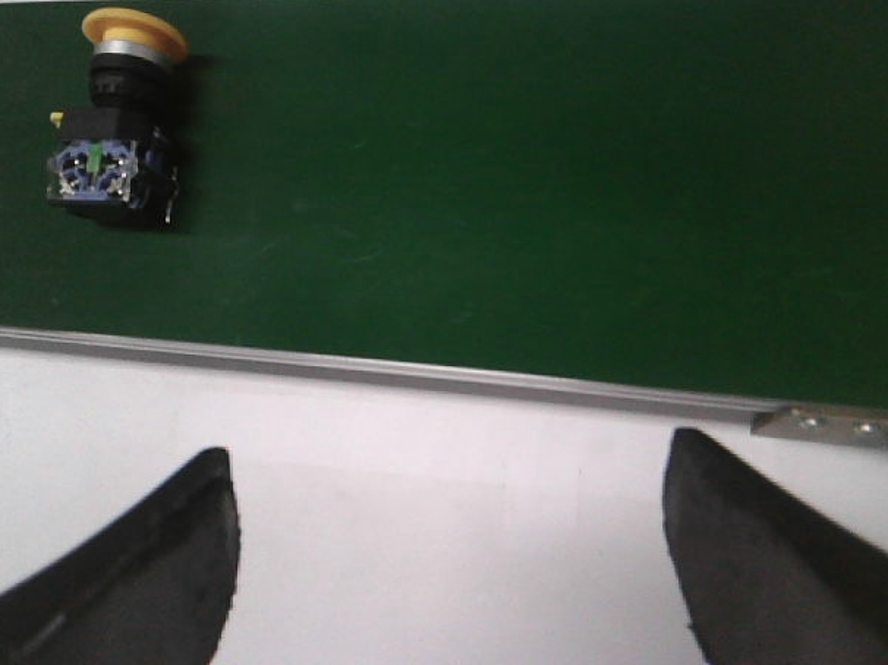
How much more forward travel do the fingers need to be level with the metal bracket near (821, 424) in m?
Answer:
0.093
Which way is the metal bracket near (821, 424), left or right of the gripper jaws?
Answer:
right
